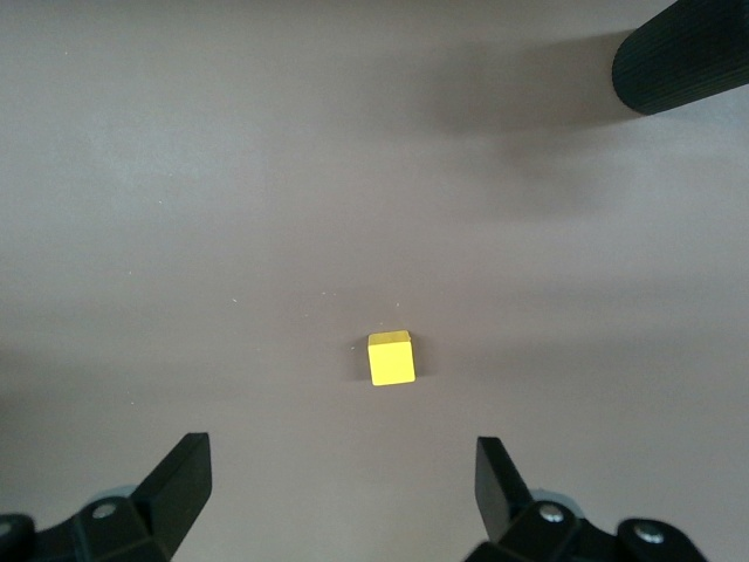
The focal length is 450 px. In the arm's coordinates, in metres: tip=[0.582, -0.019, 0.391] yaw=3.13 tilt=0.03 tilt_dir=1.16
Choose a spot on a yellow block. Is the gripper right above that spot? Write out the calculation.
Yellow block: pixel (391, 356)
Where the gripper would land: (368, 286)
Error right in the picture ≈ 0.026 m
Error up in the picture ≈ -0.074 m
Picture right, in the arm's axes = (cos(yaw), sin(yaw)) = (cos(3.13), sin(3.13)) = (-1.000, 0.012)
Picture up, in the arm's axes = (-sin(yaw), cos(yaw)) = (-0.012, -1.000)
Move = error right · picture right + error up · picture up = 0.026 · (-1.000, 0.012) + (-0.074) · (-0.012, -1.000) = (-0.025, 0.074) m
New position = tip + move = (0.582, -0.019) + (-0.025, 0.074) = (0.557, 0.055) m
Distance to move = √((-0.025)² + 0.074²) = 0.078 m
Lined up (within 0.02 m)? 0.078 ≥ 0.02, so no
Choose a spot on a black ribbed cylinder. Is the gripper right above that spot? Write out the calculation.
Black ribbed cylinder: pixel (687, 55)
Where the gripper would land: (368, 286)
Error right in the picture ≈ 0.277 m
Error up in the picture ≈ 0.218 m
Picture right, in the arm's axes = (cos(yaw), sin(yaw)) = (cos(3.13), sin(3.13)) = (-1.000, 0.012)
Picture up, in the arm's axes = (-sin(yaw), cos(yaw)) = (-0.012, -1.000)
Move = error right · picture right + error up · picture up = 0.277 · (-1.000, 0.012) + 0.218 · (-0.012, -1.000) = (-0.280, -0.215) m
New position = tip + move = (0.582, -0.019) + (-0.280, -0.215) = (0.302, -0.234) m
Distance to move = √((-0.280)² + (-0.215)²) = 0.353 m
Lined up (within 0.02 m)? 0.353 ≥ 0.02, so no
